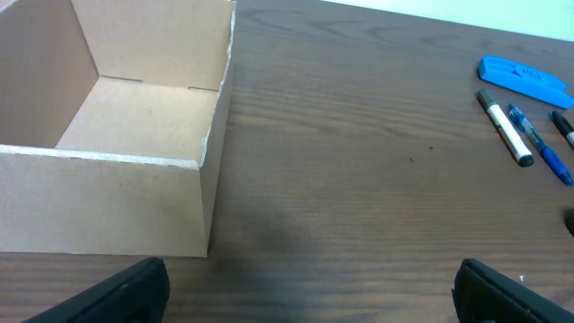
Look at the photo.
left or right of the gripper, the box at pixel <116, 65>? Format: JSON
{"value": "left"}

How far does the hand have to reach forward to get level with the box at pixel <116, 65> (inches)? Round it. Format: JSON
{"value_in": 10}

